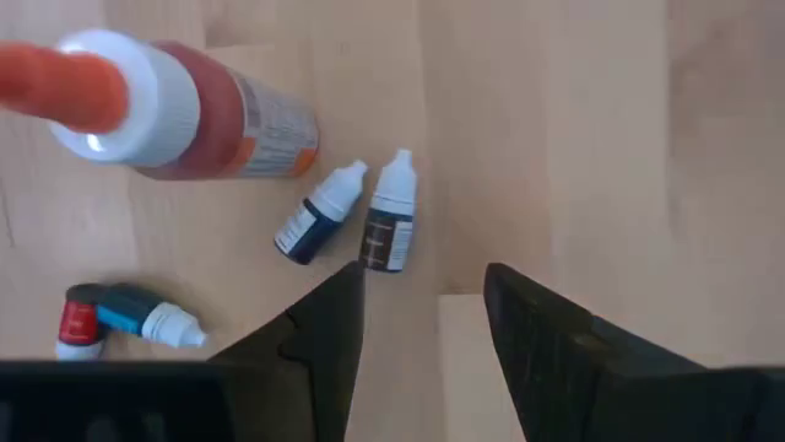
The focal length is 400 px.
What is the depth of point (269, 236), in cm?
18.0
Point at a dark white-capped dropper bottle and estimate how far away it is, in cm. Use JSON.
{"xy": [390, 213], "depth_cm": 15.8}
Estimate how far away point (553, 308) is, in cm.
7.8
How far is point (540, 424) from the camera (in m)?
0.083
